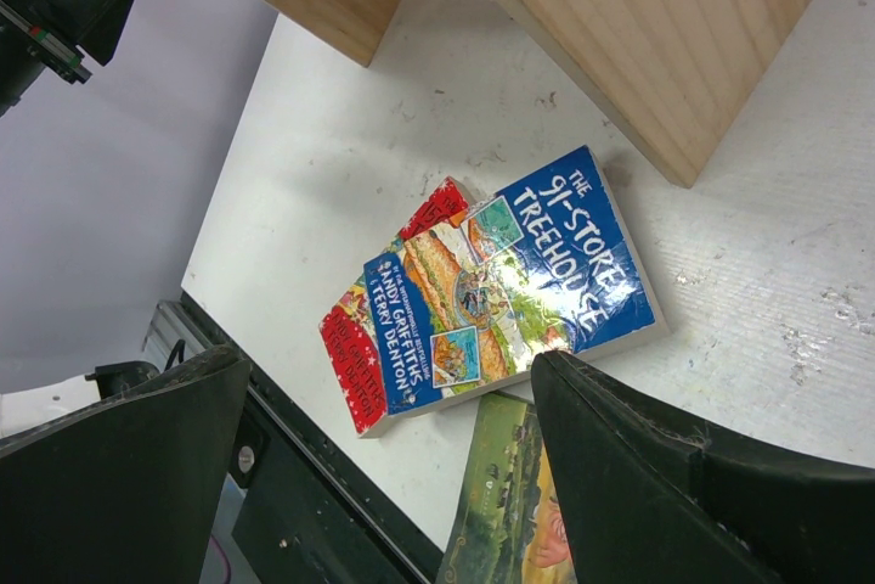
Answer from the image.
Q: If the image gets a direction arrow showing which way the gripper must move to reach the blue book seen at (517, 285), does it point right or left?
A: Right
Q: If you read the image row by row starting at the top edge, which of the Animal Farm book seen at (506, 544) or the blue book seen at (517, 285) comes up first?
A: The blue book
Q: Cropping slivers off the image's upper edge, which object is lost sooner, the blue book seen at (517, 285) or the Animal Farm book seen at (506, 544)?
A: The blue book
Q: In the camera's view, which direction should the gripper travel to get farther from the blue book seen at (517, 285), left or right?
A: Left
